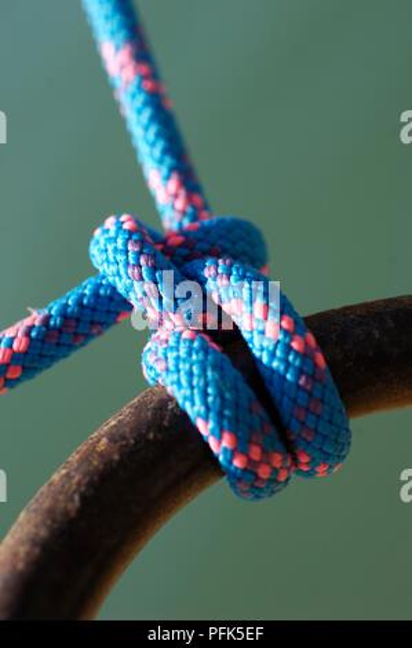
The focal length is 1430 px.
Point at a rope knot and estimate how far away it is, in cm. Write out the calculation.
Position in the image: (214, 370)
Opposite edges: (128, 215), (316, 474)
Span in the image = √((316 − 128)² + (474 − 215)²) = 320 px
True span ≈ 5.6 cm
Depth = focal length × true span / span in the image = 1430 × 5.6 / 320 = 25.0 cm
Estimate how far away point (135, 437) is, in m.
0.235
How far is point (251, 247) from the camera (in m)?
0.299
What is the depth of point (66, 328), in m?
0.287
